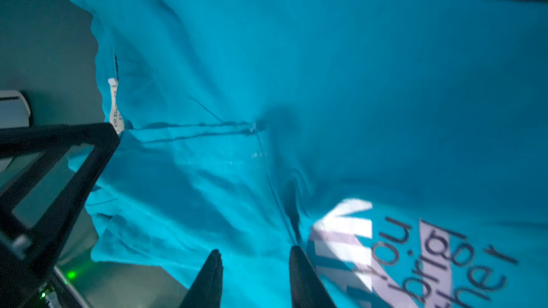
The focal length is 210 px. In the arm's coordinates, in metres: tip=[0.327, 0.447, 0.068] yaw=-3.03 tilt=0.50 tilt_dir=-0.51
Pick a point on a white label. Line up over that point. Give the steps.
White label: pixel (114, 113)
Where the gripper would land: (274, 219)
Error right in the picture ≈ -0.142 m
Error up in the picture ≈ 0.059 m
Picture right, in the arm's axes = (cos(yaw), sin(yaw)) = (cos(-3.03), sin(-3.03)) = (-0.994, -0.111)
Picture up, in the arm's axes = (-sin(yaw), cos(yaw)) = (0.111, -0.994)
Move = error right × picture right + error up × picture up = -0.142 × (-0.994, -0.111) + 0.059 × (0.111, -0.994) = (0.148, -0.043) m
New position = tip + move = (0.327, 0.447) + (0.148, -0.043) = (0.475, 0.404) m
Distance to move = √(0.148² + (-0.043)²) = 0.154 m
Lined up before the move (within 0.02 m)? 0.154 ≥ 0.02, so no
